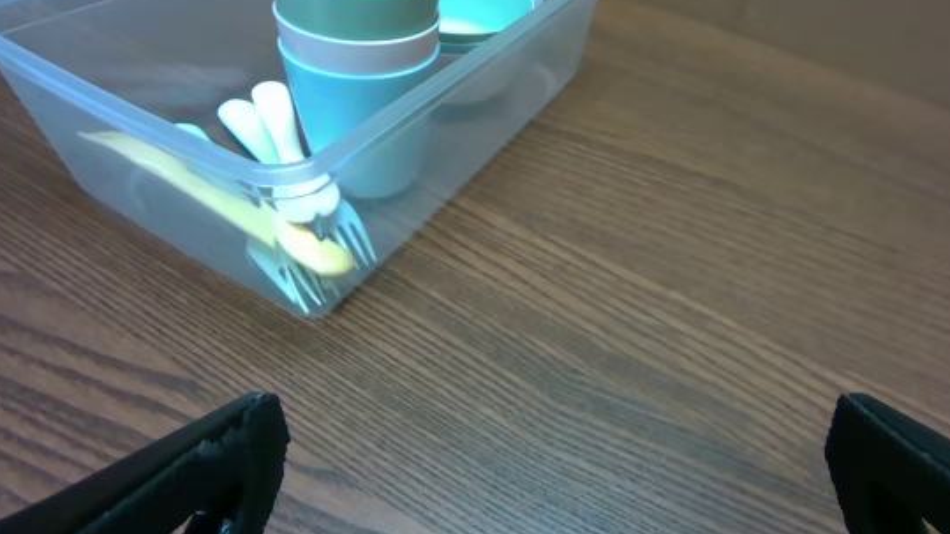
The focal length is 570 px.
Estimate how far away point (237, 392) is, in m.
0.235
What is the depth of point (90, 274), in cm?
26.5
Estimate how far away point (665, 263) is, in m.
0.327
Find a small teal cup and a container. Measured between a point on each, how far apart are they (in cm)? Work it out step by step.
Small teal cup: at (339, 99), depth ≈ 26.3 cm
Container: at (133, 36), depth ≈ 29.4 cm
Difference in the image plane ≈ 12.6 cm
Depth difference = 29.4 − 26.3 = 3.1 cm
Total distance = √(difference in the image plane² + depth difference²) = √(12.6² + 3.1²) = 13.0 cm
